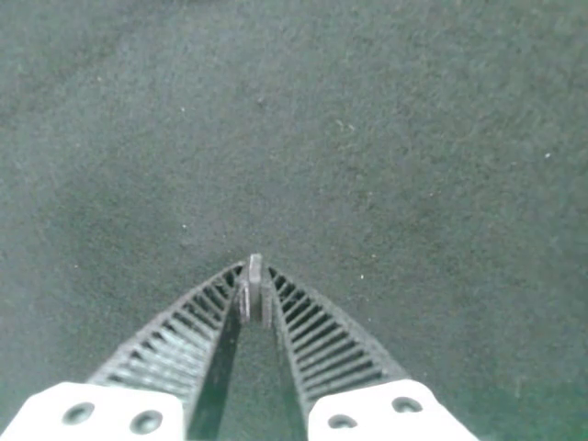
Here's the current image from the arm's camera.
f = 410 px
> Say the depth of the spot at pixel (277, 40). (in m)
0.148
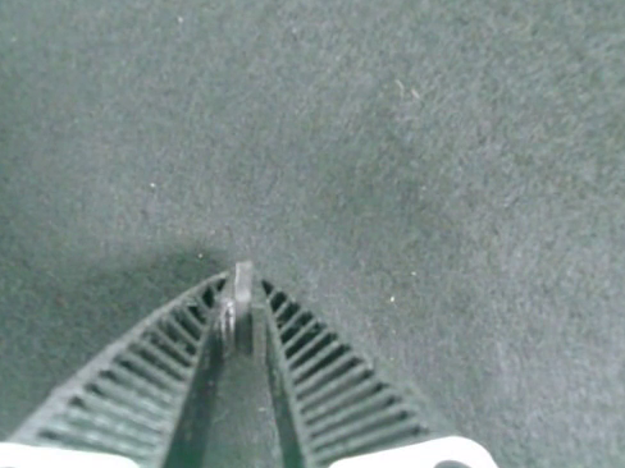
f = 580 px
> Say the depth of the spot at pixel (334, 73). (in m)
0.149
